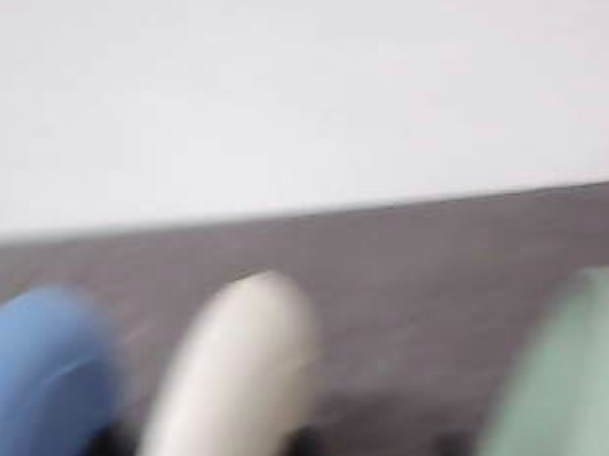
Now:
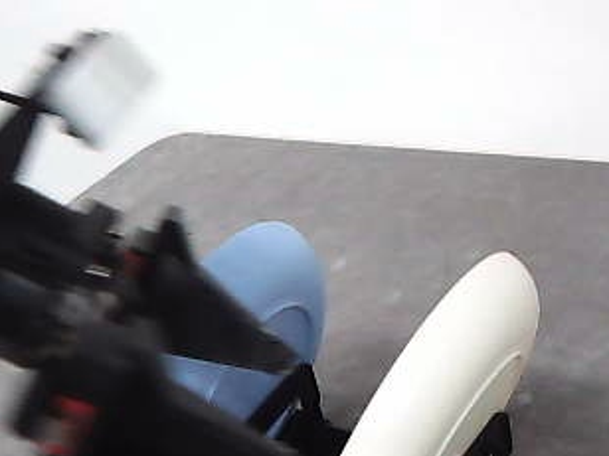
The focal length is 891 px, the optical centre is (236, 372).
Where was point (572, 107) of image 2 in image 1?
[322, 160]
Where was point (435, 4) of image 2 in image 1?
[183, 86]
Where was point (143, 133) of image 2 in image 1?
out of view
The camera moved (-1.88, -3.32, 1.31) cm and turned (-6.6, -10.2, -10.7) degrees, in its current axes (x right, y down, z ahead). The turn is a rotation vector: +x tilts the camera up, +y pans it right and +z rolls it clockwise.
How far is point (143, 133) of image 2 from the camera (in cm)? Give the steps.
In image 1: out of view, so can't triangulate
Estimated depth ~ 119.7 cm
